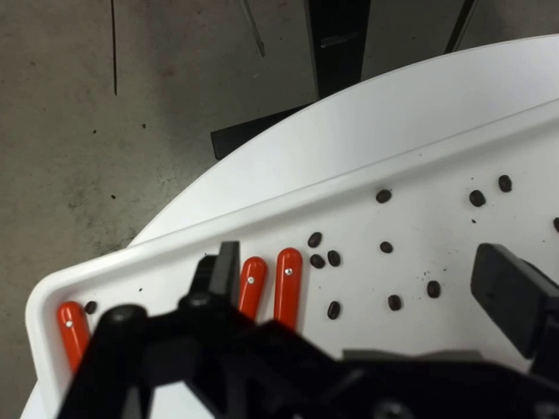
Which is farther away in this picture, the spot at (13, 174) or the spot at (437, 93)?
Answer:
the spot at (13, 174)
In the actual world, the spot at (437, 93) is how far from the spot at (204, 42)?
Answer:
93.1 centimetres
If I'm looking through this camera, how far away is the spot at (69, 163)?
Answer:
113.8 centimetres
